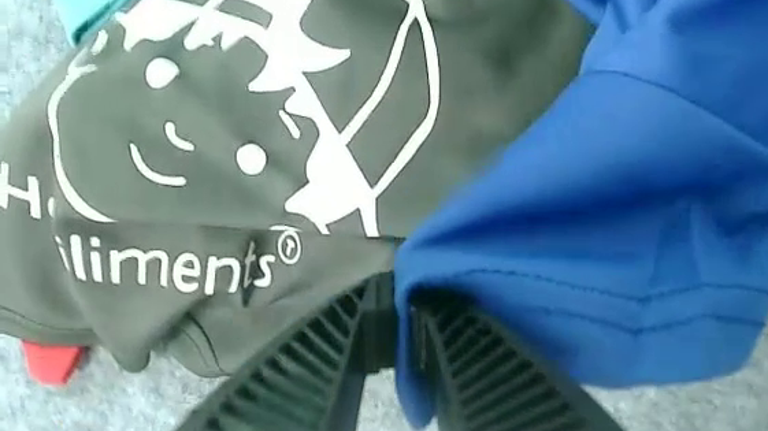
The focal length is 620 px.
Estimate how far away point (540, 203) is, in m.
0.12
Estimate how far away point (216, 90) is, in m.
0.20
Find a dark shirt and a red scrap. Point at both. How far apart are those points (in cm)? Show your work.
Dark shirt: at (275, 63), depth: about 19.5 cm
Red scrap: at (55, 360), depth: about 27.0 cm
Offset in the image plane: about 16.3 cm
Depth offset = 27.0 - 19.5 = 7.5 cm
Straight-line distance = sqrt(offset in the image plane^2 + depth offset^2) = sqrt(16.3^2 + 7.5^2) = 17.9 cm
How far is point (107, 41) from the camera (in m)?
0.21
